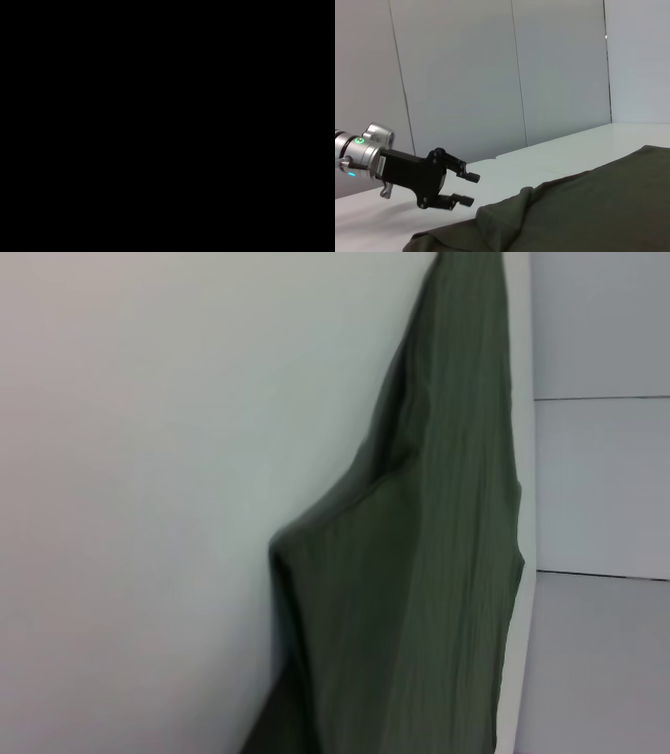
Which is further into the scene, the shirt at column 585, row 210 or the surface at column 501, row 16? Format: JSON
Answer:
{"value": "surface at column 501, row 16"}
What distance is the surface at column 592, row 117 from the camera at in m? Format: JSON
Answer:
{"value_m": 1.288}
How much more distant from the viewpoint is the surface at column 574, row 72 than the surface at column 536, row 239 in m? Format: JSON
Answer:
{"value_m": 0.801}
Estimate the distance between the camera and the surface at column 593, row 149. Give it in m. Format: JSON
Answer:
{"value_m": 0.921}
